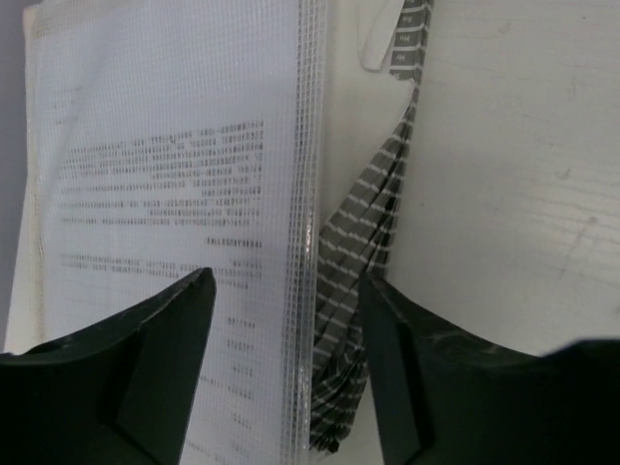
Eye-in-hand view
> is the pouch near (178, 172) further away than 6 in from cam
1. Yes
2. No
1
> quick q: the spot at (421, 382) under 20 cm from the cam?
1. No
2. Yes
2
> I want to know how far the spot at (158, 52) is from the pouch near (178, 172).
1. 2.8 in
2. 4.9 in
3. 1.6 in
1
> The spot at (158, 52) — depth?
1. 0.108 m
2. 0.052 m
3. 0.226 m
3
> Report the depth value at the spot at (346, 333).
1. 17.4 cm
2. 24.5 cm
1
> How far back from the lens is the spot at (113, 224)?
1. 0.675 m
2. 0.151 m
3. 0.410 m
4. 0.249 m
4
